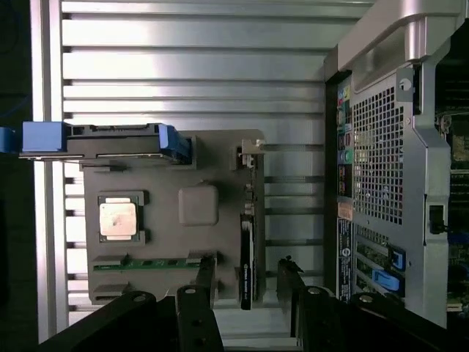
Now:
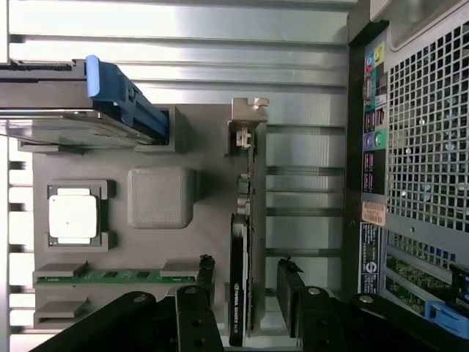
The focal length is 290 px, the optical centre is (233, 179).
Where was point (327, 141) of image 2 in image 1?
[311, 155]
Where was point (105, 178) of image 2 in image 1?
[141, 189]
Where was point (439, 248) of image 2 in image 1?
[382, 234]
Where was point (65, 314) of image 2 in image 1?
[115, 293]
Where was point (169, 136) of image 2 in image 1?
[192, 157]
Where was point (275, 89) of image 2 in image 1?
[269, 117]
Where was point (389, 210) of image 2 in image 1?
[355, 208]
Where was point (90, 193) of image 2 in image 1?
[130, 201]
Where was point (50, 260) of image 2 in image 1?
[100, 253]
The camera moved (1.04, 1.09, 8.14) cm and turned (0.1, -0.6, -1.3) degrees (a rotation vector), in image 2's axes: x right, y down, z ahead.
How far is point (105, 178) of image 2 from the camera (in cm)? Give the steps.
In image 1: (141, 189)
Lens distortion: small
Corrected for the turn = (141, 189) rotated by (-0.1, 0.6, 1.3) degrees = (144, 187)
Parallax in x = 144 - 105 = 39 px
Pixels from centre = 144 - 233 = -89 px
Depth = (focal length * move right - pixels from centre * move ahead) / parallax = (290 * 1.04 - (-89) * 8.14) / 39 = (301.6 - (-724.46)) / 39 = 1026.06 / 39 = 26.3 cm
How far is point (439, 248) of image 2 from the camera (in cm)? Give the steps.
In image 1: (382, 234)
Lens distortion: small
Corrected for the turn = (382, 234) rotated by (-0.1, 0.6, 1.3) degrees = (385, 238)
Parallax in x = 385 - 439 = -54 px
Pixels from centre = 385 - 233 = 152 px
Depth = (focal length * move right - pixels from centre * move ahead) / parallax = (290 * 1.04 - 152 * 8.14) / (-54) = (301.6 - 1237.28) / (-54) = -935.68 / (-54) = 17.3 cm
